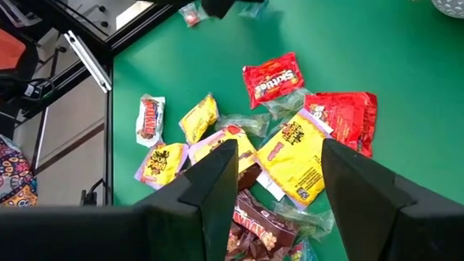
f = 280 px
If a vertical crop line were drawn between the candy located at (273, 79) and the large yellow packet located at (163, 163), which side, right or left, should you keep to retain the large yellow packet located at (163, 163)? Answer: Left.
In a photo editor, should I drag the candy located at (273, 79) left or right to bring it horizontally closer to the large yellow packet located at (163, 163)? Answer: Left.
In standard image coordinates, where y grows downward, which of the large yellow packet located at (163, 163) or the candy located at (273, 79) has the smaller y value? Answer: The candy.
